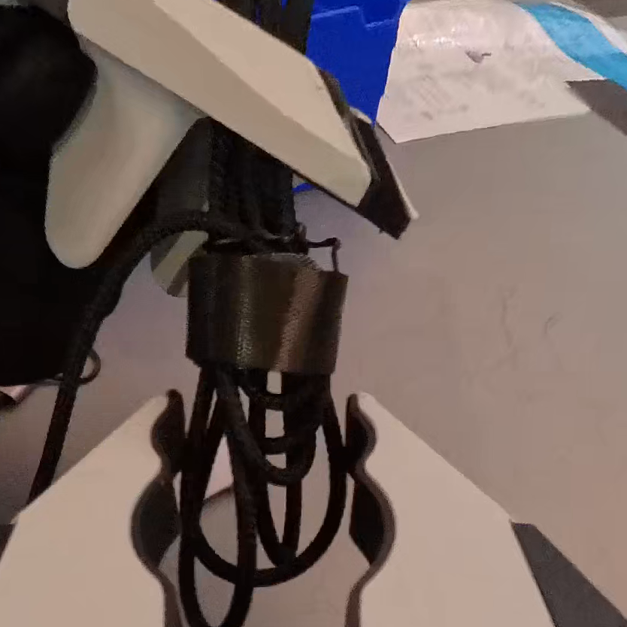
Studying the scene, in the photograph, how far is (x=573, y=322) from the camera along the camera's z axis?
33.6cm

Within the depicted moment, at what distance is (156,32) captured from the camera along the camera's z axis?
117 mm

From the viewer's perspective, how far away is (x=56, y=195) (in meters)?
0.141

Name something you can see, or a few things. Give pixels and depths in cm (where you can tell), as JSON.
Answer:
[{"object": "blue bin", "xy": [349, 23], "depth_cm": 37.9}, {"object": "black band", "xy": [263, 311]}]

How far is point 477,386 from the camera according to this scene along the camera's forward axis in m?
0.295

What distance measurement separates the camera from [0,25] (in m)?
0.149

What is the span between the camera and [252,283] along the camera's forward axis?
115 millimetres
